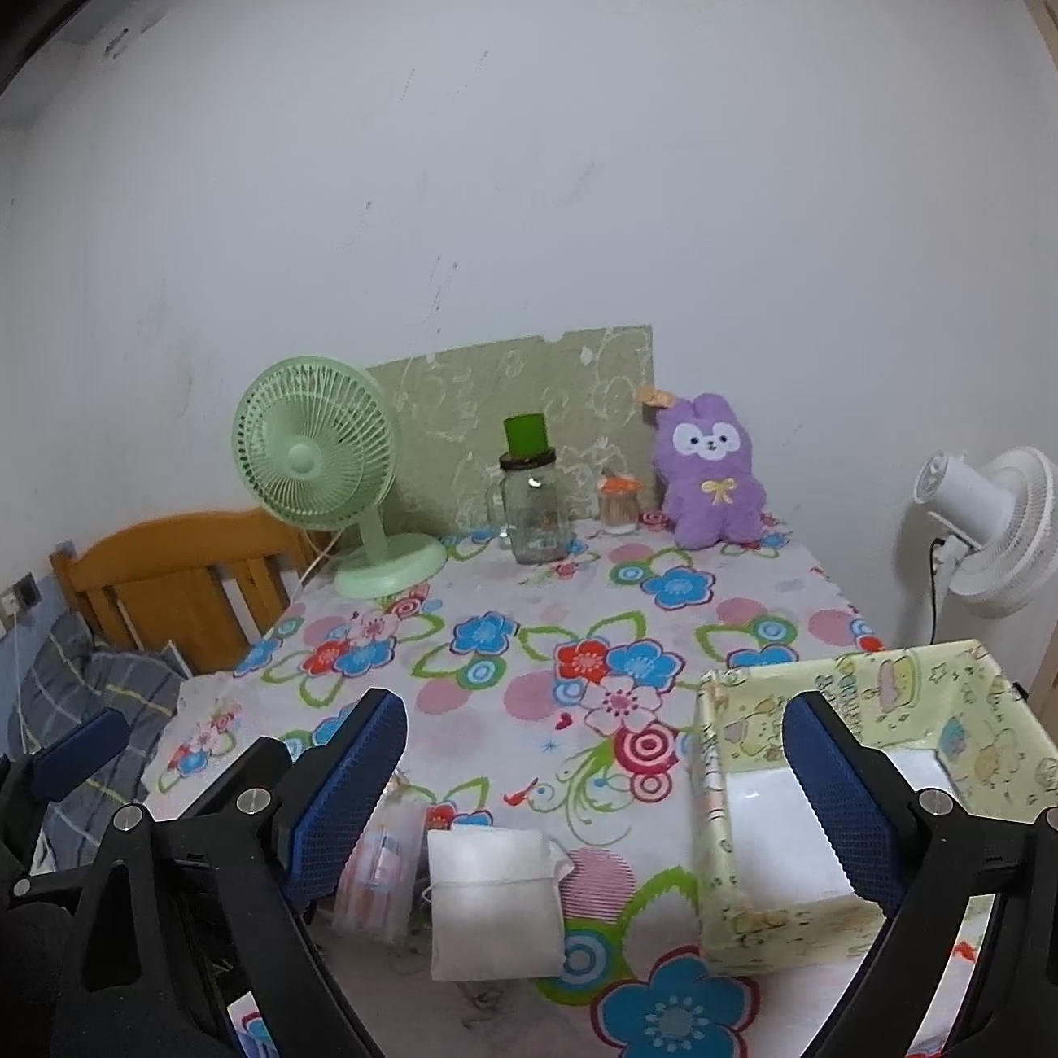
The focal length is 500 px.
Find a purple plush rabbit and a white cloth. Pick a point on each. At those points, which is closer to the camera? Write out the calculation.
Purple plush rabbit: at (703, 446), depth ~ 62.9 cm
White cloth: at (496, 902), depth ~ 21.0 cm
Compare the depths: 21.0 < 62.9
Closer: white cloth
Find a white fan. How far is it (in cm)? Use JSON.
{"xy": [1011, 512], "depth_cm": 56.0}
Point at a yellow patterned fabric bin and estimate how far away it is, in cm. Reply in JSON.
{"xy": [947, 699], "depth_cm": 26.6}
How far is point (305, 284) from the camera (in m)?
0.588
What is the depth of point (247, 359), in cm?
62.7
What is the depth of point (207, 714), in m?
0.405
